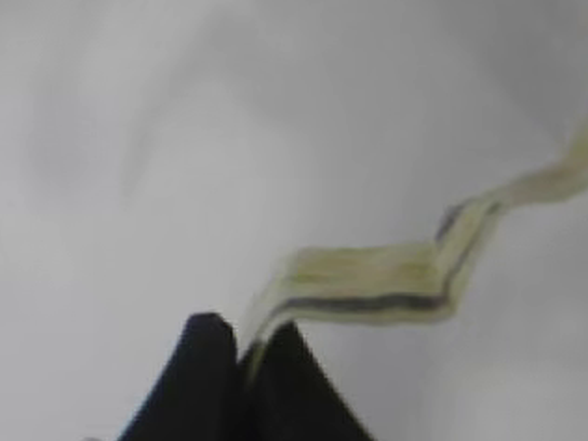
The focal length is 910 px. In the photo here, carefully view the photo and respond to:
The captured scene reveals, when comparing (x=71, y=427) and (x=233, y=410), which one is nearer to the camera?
(x=233, y=410)

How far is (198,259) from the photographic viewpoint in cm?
24.5

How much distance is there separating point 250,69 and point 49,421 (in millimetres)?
113

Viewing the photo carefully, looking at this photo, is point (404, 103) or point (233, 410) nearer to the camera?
point (233, 410)

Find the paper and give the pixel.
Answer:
(546, 185)

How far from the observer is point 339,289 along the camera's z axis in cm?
24.4

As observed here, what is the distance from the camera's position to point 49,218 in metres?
0.248

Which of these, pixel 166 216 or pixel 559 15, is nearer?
pixel 559 15

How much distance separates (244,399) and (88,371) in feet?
0.510

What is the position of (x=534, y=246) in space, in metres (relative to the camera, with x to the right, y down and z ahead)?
(0.060, 0.006, 0.233)

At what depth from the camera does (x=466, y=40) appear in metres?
0.226

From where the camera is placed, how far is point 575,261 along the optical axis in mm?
233

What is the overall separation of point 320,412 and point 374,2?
0.506ft

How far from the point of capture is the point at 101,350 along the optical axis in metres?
0.252

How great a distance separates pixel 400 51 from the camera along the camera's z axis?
0.229 m

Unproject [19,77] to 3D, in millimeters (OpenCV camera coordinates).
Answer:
(-74, -39, 242)

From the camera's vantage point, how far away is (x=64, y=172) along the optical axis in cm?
24.5

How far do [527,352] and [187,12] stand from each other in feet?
0.403
